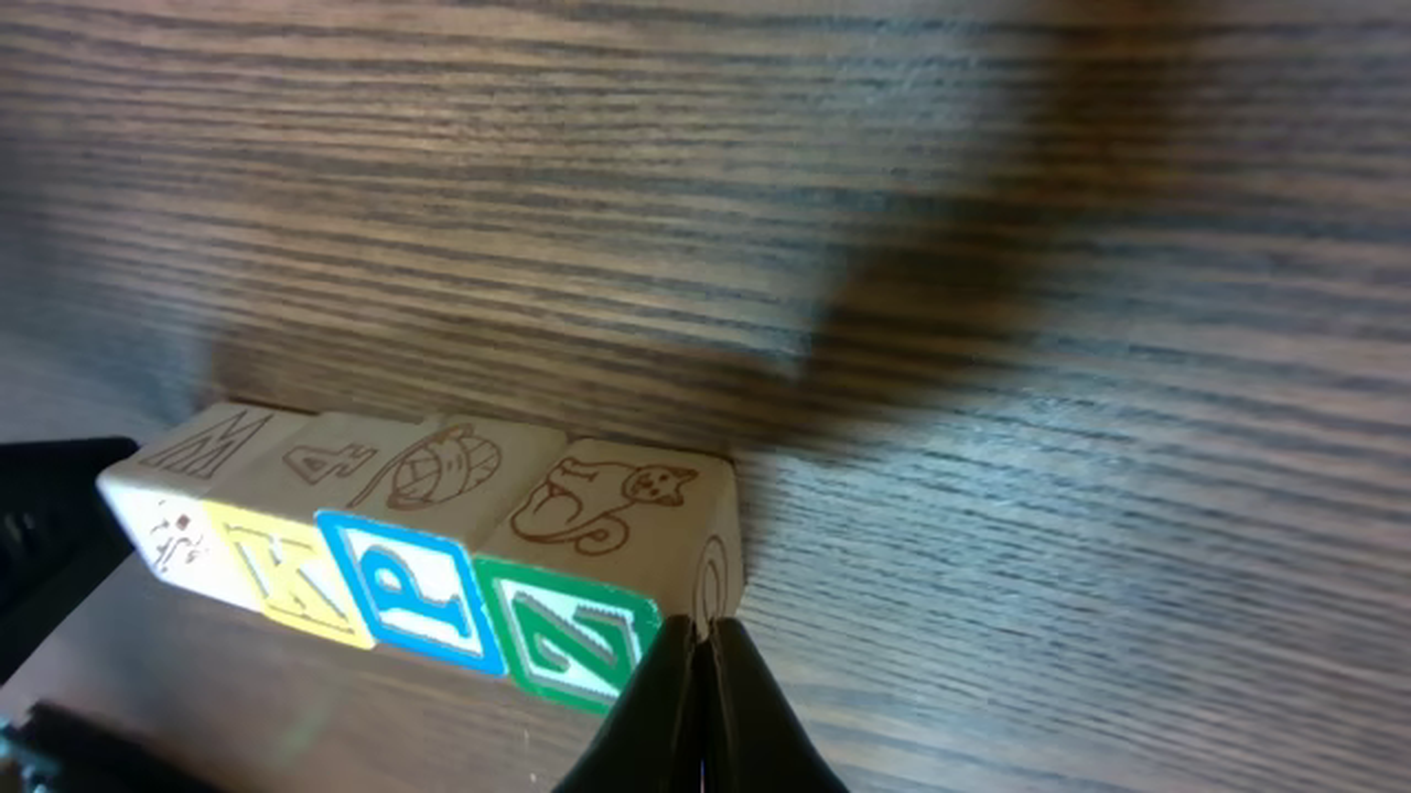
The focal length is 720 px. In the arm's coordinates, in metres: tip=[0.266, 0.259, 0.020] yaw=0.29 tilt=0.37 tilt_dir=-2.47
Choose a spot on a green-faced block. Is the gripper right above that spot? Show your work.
Green-faced block: pixel (576, 626)
Spot straight below the gripper: (742, 554)
Offset right in the image ≈ -0.018 m
Offset up in the image ≈ -0.001 m
Image right, in the arm's axes = (cos(yaw), sin(yaw)) = (cos(0.29), sin(0.29)) = (0.958, 0.286)
Image up, in the arm's axes = (-sin(yaw), cos(yaw)) = (-0.286, 0.958)
Move = offset right × image right + offset up × image up = -0.018 × (0.958, 0.286) + (-0.001) × (-0.286, 0.958) = (-0.017, -0.006) m
Target = tip + move = (0.266, 0.259) + (-0.017, -0.006) = (0.249, 0.253) m
Length of the move = √((-0.017)² + (-0.006)²) = 0.018 m
Lined up (within 0.02 m)? 0.018 < 0.02, so yes
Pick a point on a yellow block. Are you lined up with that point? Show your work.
Yellow block: pixel (287, 565)
Spot straight below the gripper: (742, 554)
Offset right in the image ≈ -0.076 m
Offset up in the image ≈ -0.011 m
Image right, in the arm's axes = (cos(yaw), sin(yaw)) = (cos(0.29), sin(0.29)) = (0.958, 0.286)
Image up, in the arm's axes = (-sin(yaw), cos(yaw)) = (-0.286, 0.958)
Move = offset right × image right + offset up × image up = -0.076 × (0.958, 0.286) + (-0.011) × (-0.286, 0.958) = (-0.070, -0.032) m
Target = tip + move = (0.266, 0.259) + (-0.070, -0.032) = (0.196, 0.227) m
Length of the move = √((-0.070)² + (-0.032)²) = 0.077 m
Lined up (within 0.02 m)? 0.077 ≥ 0.02, so no
